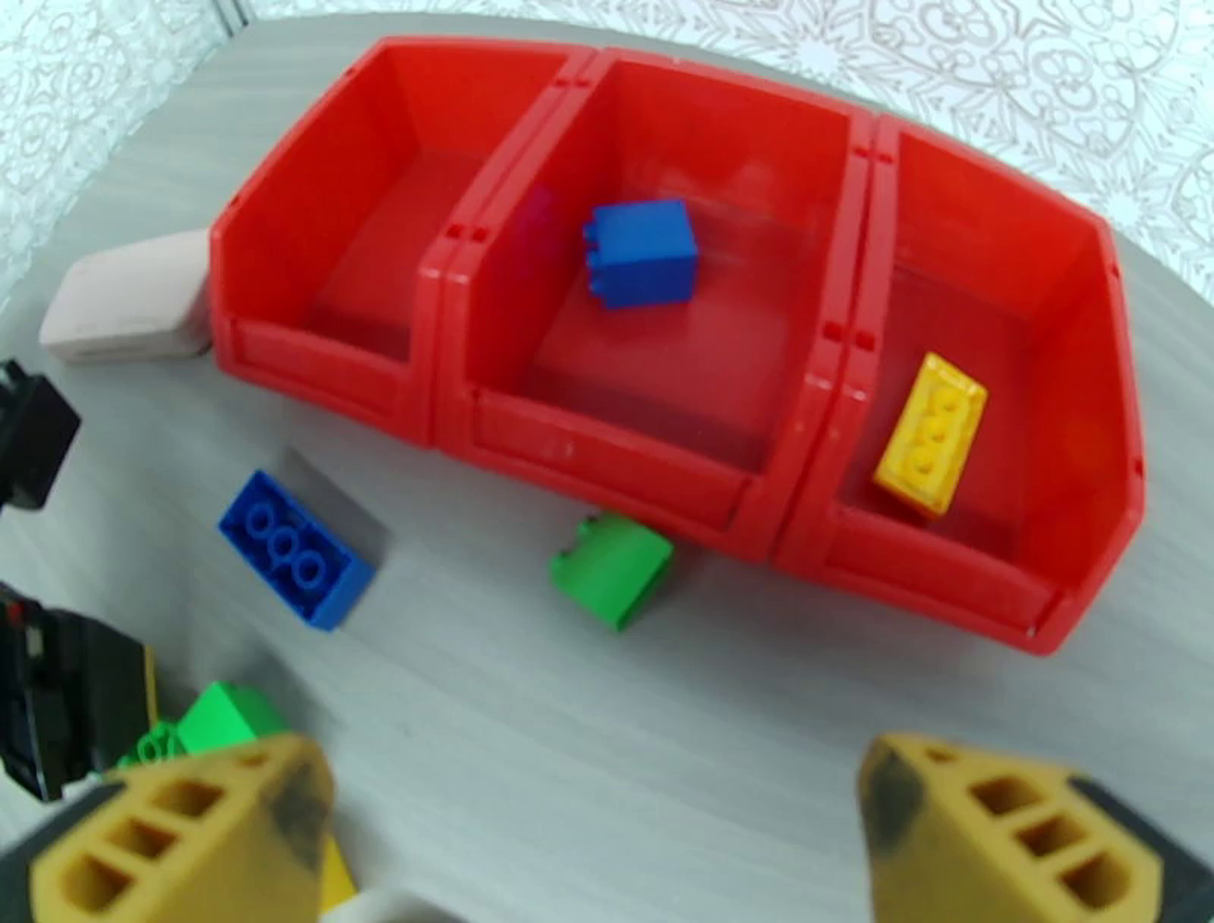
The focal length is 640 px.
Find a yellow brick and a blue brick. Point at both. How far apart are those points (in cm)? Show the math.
Yellow brick: pixel (930, 433), depth ≈ 22.6 cm
Blue brick: pixel (641, 254), depth ≈ 23.8 cm
Difference across the image ≈ 13.4 cm
Depth difference = 23.8 − 22.6 = 1.2 cm
Total distance = √(difference across the image² + depth difference²) = √(13.4² + 1.2²) = 13.5 cm
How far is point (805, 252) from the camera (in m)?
0.273
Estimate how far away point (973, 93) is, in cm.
29.6
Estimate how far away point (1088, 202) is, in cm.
30.5
